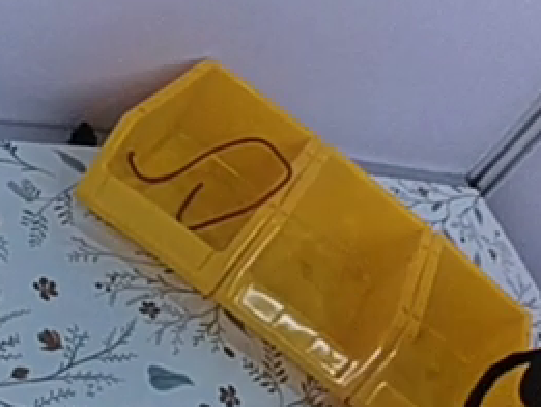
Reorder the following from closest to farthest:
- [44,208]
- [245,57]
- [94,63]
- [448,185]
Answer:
1. [44,208]
2. [94,63]
3. [245,57]
4. [448,185]

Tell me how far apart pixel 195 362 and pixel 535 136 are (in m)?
0.606

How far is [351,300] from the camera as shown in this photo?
1.950ft

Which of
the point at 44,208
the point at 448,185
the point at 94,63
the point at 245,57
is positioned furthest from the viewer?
the point at 448,185

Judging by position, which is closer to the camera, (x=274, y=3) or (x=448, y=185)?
(x=274, y=3)

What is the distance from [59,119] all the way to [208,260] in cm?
20.1

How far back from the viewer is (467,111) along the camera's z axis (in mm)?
820

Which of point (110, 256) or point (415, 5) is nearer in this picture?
point (110, 256)

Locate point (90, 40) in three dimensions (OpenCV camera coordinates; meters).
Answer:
(-0.137, -0.129, 0.529)

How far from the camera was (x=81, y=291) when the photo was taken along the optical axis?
1.496 ft

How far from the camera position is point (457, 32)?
2.296ft

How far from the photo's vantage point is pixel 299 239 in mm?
611

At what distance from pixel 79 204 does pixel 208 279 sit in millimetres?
114

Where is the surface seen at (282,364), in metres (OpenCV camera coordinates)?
(0.010, 0.117, 0.508)

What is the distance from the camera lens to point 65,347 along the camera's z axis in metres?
0.420

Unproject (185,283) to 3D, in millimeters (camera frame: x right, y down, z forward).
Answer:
(-62, 58, 512)

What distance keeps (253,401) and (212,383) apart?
0.108ft

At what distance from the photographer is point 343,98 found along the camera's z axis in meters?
0.713

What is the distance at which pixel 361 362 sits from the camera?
0.479 metres

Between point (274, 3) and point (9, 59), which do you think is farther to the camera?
point (274, 3)

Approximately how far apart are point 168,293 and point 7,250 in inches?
4.68

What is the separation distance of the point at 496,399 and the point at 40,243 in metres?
0.368

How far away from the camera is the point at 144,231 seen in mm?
479
